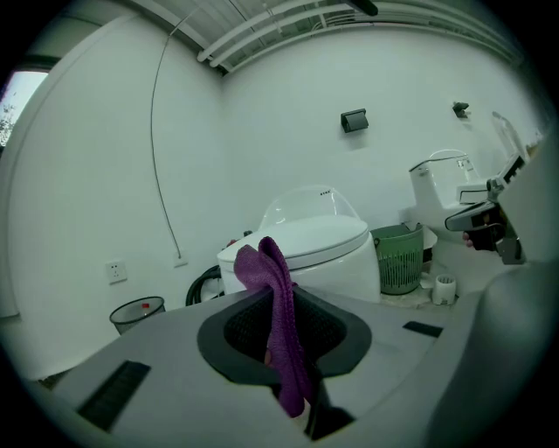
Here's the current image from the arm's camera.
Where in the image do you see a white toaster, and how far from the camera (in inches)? I can't answer that: there isn't a white toaster in the photo.
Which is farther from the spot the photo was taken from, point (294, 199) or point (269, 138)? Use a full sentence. Of point (294, 199) and point (269, 138), the one farther from the camera is point (269, 138).
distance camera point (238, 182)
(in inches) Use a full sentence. In this image, the depth of point (238, 182) is roughly 46.3 in.
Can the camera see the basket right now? Yes
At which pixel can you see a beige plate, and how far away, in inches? I can't find the beige plate in this picture.
